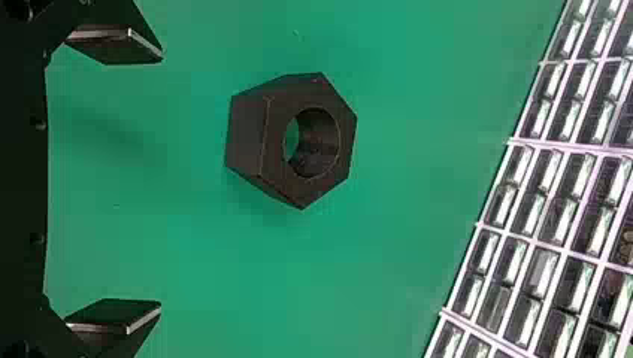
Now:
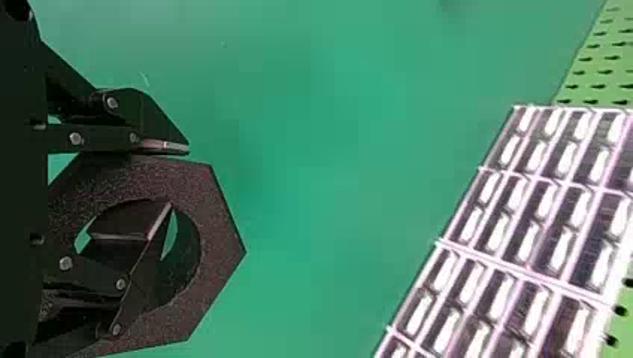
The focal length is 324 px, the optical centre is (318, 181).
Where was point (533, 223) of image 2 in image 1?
[607, 102]
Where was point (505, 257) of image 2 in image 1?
[579, 140]
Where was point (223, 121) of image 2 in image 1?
[351, 60]
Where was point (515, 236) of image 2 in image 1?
[586, 119]
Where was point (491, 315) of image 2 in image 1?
[575, 192]
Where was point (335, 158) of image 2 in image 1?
[428, 77]
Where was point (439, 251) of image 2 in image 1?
[512, 149]
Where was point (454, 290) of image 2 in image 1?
[534, 178]
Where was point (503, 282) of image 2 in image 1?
[584, 162]
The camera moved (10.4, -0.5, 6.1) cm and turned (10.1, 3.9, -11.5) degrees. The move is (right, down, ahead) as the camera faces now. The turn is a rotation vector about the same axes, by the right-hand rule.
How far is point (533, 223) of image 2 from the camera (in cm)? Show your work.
Same point in image 1: (607, 102)
Lens distortion: small
Without the rotation = (607, 102) rotated by (-10.1, -3.9, 11.5) degrees = (570, 216)
Shift in x = 570 − 533 = 37 px
Pixels from centre = 570 − 318 = 252 px
Depth = (focal length × move right − pixels from centre × move ahead) / shift = (324 × 10.4 − 252 × 6.1) / 37 = (3369.6 − 1537.2) / 37 = 1832.4 / 37 = 49.5 cm
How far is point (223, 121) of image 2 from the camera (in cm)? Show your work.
Same point in image 1: (351, 60)
Lens distortion: small
Without the rotation = (351, 60) rotated by (-10.1, -3.9, 11.5) degrees = (345, 128)
Shift in x = 345 − 223 = 122 px
Pixels from centre = 345 − 318 = 27 px
Depth = (focal length × move right − pixels from centre × move ahead) / shift = (324 × 10.4 − 27 × 6.1) / 122 = (3369.6 − 164.7) / 122 = 3204.9 / 122 = 26.3 cm
